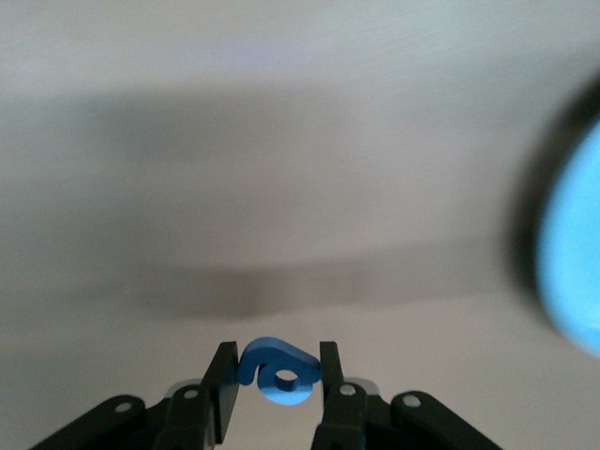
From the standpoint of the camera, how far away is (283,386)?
15.1cm

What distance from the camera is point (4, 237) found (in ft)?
0.667

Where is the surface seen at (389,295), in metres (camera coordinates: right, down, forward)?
(0.054, 0.043, 0.225)

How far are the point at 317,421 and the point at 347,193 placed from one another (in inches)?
6.88

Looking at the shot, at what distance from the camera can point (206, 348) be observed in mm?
236

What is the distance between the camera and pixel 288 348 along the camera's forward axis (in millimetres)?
149

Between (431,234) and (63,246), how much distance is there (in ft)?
0.696

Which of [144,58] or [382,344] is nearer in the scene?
[144,58]

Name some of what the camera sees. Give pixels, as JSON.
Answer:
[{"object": "small blue letter", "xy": [277, 371]}]

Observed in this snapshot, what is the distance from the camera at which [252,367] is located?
0.148 m

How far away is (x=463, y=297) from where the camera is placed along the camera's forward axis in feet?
0.743

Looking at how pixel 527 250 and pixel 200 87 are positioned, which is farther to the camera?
pixel 527 250

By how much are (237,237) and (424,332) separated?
0.136 metres

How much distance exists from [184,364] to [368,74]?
0.210 meters

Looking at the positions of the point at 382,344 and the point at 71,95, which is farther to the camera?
the point at 382,344

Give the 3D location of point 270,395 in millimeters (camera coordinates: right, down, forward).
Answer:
(-13, 70, 150)

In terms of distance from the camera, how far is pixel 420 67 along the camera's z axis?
0.577 ft

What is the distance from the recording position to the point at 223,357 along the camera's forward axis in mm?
143
